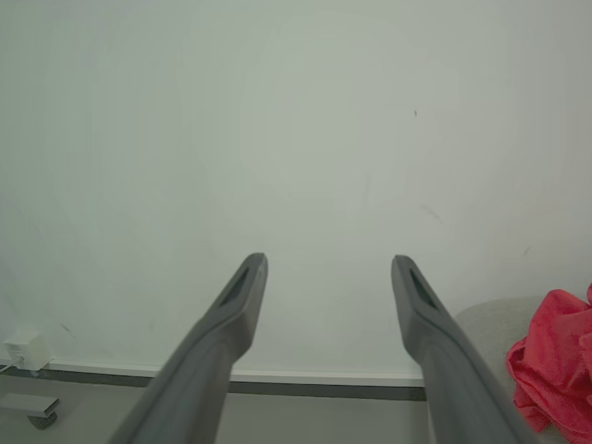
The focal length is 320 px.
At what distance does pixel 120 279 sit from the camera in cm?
74.6

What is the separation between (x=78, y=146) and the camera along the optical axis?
66.2 centimetres

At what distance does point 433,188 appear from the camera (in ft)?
1.664

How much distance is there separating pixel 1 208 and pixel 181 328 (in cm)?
49.1

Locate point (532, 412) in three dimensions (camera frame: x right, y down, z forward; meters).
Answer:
(0.196, 0.159, 0.226)

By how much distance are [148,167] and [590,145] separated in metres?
0.750

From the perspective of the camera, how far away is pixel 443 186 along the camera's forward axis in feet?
1.645

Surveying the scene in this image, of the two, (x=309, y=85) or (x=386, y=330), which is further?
(x=386, y=330)

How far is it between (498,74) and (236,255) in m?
0.543

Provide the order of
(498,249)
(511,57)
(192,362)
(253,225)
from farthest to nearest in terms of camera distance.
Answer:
(253,225), (498,249), (511,57), (192,362)

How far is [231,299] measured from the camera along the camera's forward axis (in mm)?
92

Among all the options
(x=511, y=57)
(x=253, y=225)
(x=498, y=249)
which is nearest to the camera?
(x=511, y=57)

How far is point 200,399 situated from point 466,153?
20.56 inches

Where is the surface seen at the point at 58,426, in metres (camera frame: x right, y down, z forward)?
(-0.580, 0.496, 0.766)

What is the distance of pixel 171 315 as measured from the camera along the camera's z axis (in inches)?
29.34

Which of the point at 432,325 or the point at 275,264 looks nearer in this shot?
the point at 432,325

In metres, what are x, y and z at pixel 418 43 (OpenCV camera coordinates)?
(0.176, -0.259, 0.453)

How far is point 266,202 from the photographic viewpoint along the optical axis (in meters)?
0.594

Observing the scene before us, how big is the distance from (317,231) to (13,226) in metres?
0.718

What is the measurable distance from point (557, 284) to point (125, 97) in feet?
2.743

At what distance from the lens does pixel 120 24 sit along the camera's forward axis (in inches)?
22.13

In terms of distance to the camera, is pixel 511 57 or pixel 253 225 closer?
pixel 511 57

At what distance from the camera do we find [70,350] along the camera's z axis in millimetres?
879
